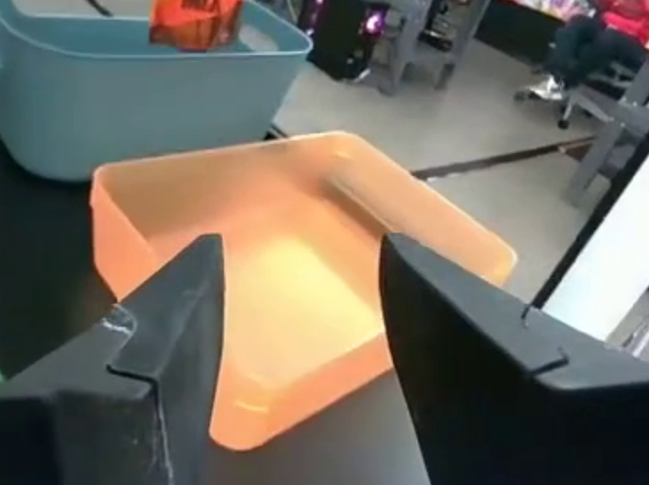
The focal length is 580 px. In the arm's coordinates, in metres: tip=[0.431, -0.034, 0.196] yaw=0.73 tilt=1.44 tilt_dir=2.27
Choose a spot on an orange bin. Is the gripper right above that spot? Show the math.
Orange bin: pixel (281, 267)
Where the gripper would land: below the picture
Gap right in the picture ≈ 0.057 m
Gap up in the picture ≈ 0.262 m
Picture right, in the arm's axes = (cos(yaw), sin(yaw)) = (cos(0.73), sin(0.73)) = (0.745, 0.667)
Picture up, in the arm's axes = (-sin(yaw), cos(yaw)) = (-0.667, 0.745)
Move = gap right × picture right + gap up × picture up = 0.057 × (0.745, 0.667) + 0.262 × (-0.667, 0.745) = (-0.132, 0.233) m
New position = tip + move = (0.431, -0.034) + (-0.132, 0.233) = (0.299, 0.199) m
Distance to move = √((-0.132)² + 0.233²) = 0.268 m
Lined up (within 0.02 m)? 0.268 ≥ 0.02, so no
